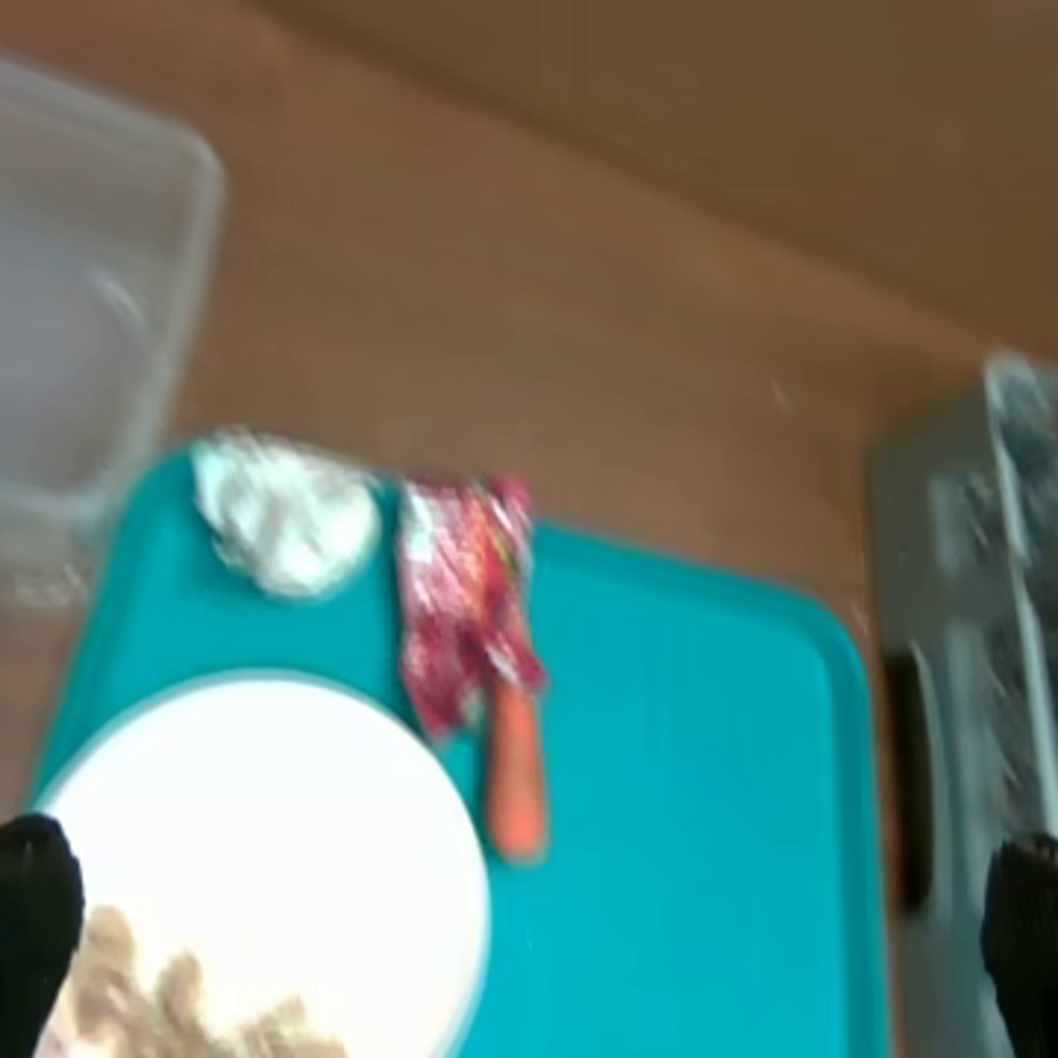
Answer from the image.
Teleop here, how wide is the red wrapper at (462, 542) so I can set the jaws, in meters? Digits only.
0.059
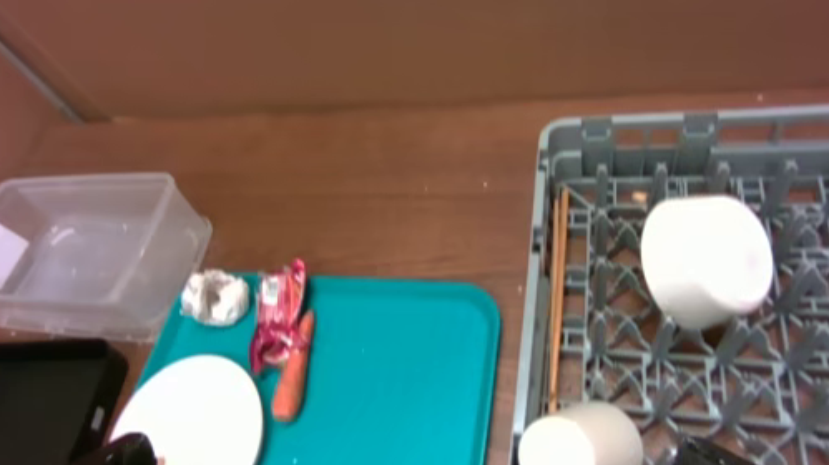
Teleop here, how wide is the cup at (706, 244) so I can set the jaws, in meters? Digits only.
0.107
